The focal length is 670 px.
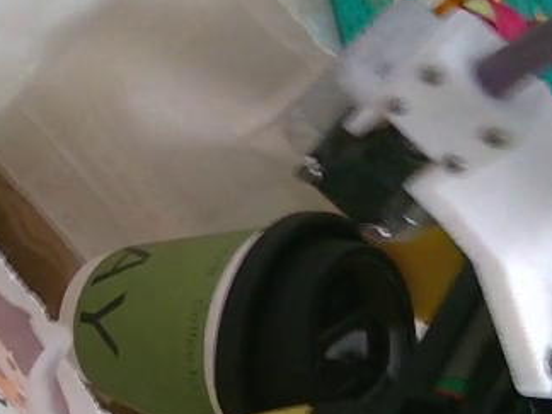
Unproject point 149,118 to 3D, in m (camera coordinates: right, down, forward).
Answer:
(-0.053, -0.037, 0.278)

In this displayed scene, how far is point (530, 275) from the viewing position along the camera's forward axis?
0.141m

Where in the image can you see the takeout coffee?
(166, 326)

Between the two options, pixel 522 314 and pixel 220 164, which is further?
pixel 220 164

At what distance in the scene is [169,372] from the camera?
0.669ft

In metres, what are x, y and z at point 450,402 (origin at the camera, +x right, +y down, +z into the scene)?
(0.035, 0.040, 0.143)

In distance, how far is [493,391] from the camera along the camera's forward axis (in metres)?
0.141

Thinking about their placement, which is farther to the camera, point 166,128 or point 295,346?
point 166,128

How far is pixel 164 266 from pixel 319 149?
0.317 feet

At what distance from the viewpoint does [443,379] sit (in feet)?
0.483

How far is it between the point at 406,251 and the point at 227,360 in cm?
8.5

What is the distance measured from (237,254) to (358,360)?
47mm

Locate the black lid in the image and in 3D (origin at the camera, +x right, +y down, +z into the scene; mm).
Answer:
(319, 317), at (12, 32, 196)

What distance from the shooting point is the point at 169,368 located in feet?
0.668

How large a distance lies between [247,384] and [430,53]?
10.1 centimetres

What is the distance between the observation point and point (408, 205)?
0.143 meters

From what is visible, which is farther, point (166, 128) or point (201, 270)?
point (166, 128)

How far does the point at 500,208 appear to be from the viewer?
0.139m

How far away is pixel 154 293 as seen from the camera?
8.56 inches
